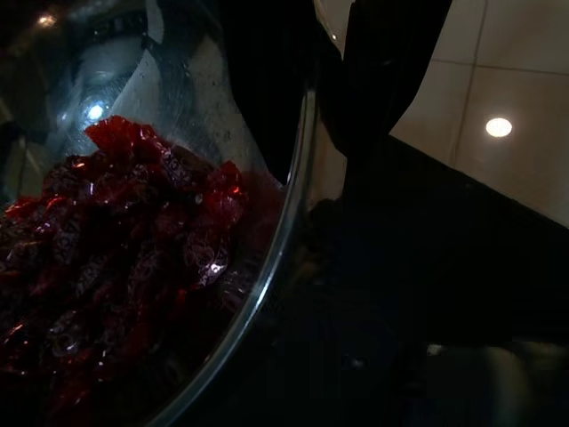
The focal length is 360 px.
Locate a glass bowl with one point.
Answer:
(284,249)

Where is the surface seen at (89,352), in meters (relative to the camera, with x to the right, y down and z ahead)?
(-0.073, 0.054, 0.134)

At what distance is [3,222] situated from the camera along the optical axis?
17.1cm

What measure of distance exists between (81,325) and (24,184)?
0.101 meters

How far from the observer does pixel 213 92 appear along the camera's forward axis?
0.517 feet

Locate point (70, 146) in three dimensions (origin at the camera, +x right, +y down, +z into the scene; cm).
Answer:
(-11.2, -3.3, 18.8)

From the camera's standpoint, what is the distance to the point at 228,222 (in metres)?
0.130

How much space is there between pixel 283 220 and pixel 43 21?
214 millimetres

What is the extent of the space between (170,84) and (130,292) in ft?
0.329

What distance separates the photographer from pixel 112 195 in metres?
0.148

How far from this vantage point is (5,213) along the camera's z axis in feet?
0.592

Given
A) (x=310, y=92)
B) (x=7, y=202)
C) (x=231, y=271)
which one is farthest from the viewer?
(x=7, y=202)

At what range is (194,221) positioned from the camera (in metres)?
0.141

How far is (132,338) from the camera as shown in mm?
129

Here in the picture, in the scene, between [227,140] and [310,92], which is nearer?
[310,92]

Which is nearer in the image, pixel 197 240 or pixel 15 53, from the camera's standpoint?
pixel 197 240

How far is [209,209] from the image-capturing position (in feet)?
0.454

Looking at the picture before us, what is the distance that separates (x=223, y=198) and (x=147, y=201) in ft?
0.122
